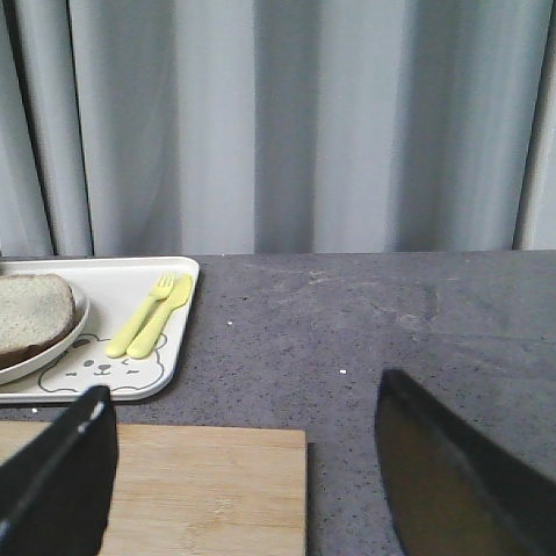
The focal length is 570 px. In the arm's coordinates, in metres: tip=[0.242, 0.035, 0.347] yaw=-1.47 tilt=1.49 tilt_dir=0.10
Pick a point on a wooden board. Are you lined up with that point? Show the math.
Wooden board: at (200, 491)
Where the gripper would land if it went straight down: below the image
Gap right in the image ≈ -0.051 m
Gap up in the image ≈ 0.188 m
Image right, in the arm's axes = (cos(yaw), sin(yaw)) = (cos(-1.47), sin(-1.47)) = (0.101, -0.995)
Image up, in the arm's axes = (-sin(yaw), cos(yaw)) = (0.995, 0.101)
Move = gap right × image right + gap up × image up = -0.051 × (0.101, -0.995) + 0.188 × (0.995, 0.101) = (0.182, 0.070) m
New position = tip + move = (0.242, 0.035) + (0.182, 0.070) = (0.424, 0.105) m
Distance to move = √(0.182² + 0.070²) = 0.195 m
Lined up (within 0.02 m)? 0.195 ≥ 0.02, so no
